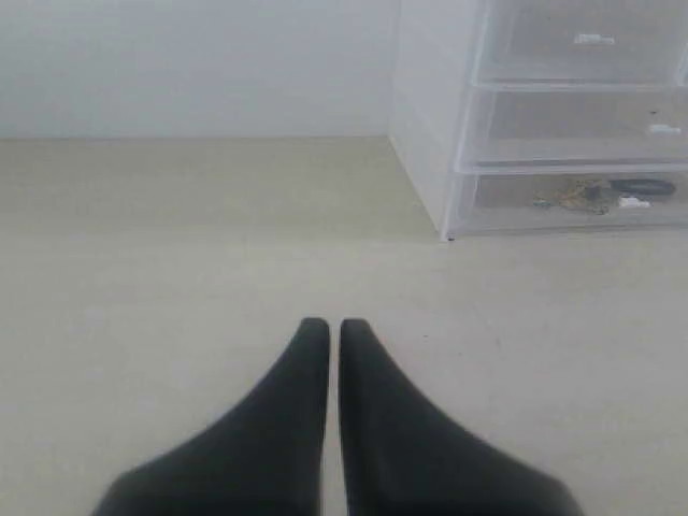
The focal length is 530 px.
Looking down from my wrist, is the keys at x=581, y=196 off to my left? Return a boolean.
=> False
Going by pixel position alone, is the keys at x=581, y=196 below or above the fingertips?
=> Above
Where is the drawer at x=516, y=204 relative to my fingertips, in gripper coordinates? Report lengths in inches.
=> 6.2 in right, 2.9 in down, 14.4 in forward
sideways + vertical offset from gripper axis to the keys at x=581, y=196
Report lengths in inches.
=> 8.6 in right, 2.6 in down
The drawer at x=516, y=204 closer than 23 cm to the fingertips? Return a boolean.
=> False
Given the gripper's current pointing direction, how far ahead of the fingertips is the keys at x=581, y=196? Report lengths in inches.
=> Approximately 14.5 in
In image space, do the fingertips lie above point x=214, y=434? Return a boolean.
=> True
